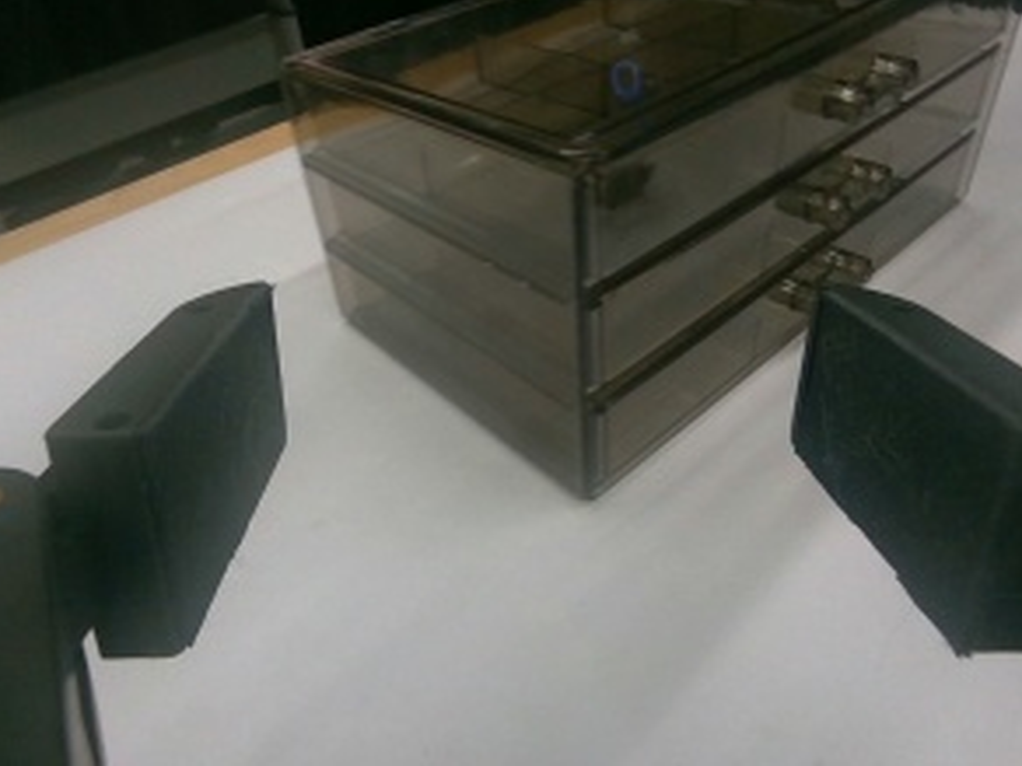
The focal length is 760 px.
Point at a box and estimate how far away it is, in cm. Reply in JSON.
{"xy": [659, 190], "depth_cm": 17.8}
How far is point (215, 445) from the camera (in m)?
0.080
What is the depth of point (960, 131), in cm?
29.4
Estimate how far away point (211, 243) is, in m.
0.364
